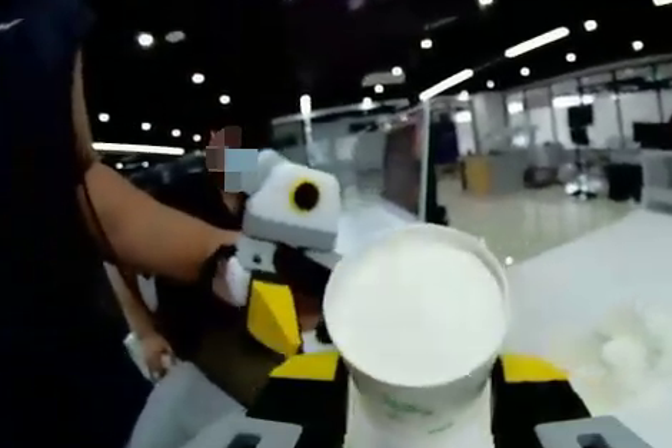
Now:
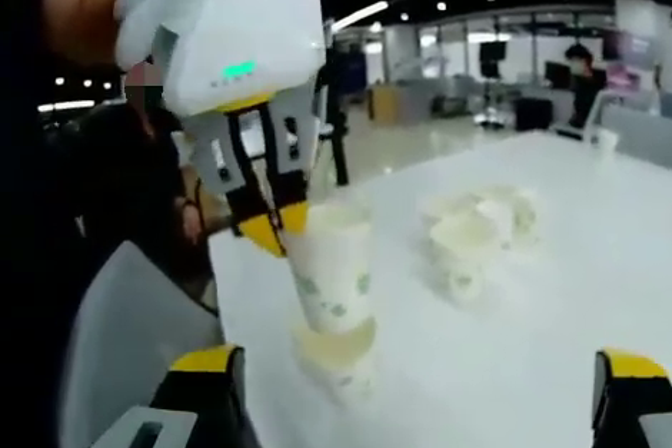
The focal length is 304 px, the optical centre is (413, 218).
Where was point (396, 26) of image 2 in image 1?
[483, 94]
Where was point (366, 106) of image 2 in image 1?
[459, 177]
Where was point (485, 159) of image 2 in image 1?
[595, 254]
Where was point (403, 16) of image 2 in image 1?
[489, 83]
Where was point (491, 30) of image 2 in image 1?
[574, 93]
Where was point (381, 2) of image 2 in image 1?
[466, 70]
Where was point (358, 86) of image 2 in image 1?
[450, 156]
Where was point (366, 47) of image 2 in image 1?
[456, 117]
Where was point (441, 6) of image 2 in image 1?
[524, 71]
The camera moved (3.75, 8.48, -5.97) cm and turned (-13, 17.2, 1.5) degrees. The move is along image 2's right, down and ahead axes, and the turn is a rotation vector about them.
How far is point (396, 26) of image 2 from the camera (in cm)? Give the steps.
In image 1: (483, 94)
Lens distortion: too large to triangulate
Estimated depth ≈ 498.6 cm
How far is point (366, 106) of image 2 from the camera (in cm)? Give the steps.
In image 1: (459, 177)
Lens distortion: too large to triangulate
Estimated depth ≈ 525.9 cm
